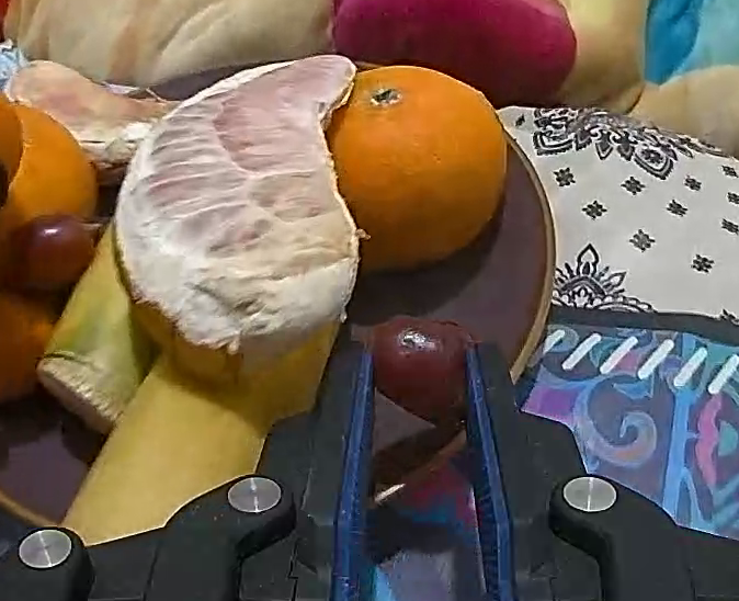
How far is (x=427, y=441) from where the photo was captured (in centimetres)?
14.4

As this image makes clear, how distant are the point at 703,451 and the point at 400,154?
106 mm

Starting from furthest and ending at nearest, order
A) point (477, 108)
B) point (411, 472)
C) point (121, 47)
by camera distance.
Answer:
point (121, 47), point (477, 108), point (411, 472)

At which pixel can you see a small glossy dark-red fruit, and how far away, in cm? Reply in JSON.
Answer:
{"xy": [422, 361], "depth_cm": 12.0}

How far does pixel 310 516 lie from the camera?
0.08m

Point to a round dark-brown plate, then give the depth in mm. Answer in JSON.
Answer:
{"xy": [519, 244], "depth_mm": 181}

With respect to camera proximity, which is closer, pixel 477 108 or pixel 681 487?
pixel 681 487

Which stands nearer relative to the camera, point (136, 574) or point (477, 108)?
point (136, 574)

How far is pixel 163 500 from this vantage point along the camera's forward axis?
0.325 feet

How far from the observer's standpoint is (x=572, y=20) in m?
0.37

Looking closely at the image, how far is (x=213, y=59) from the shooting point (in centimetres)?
43.1

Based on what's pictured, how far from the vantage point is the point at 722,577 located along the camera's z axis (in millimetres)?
68

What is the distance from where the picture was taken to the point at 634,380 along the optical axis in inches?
6.47

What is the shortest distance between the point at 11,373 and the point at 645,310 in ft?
0.55

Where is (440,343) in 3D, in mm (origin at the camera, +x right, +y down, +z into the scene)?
(12, 8, 121)

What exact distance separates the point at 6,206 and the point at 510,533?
15.1 cm

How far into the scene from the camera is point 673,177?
20.6 centimetres

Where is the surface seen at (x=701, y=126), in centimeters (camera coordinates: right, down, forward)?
(19.9, -10.0, 36.3)

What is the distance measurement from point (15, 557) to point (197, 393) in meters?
0.05
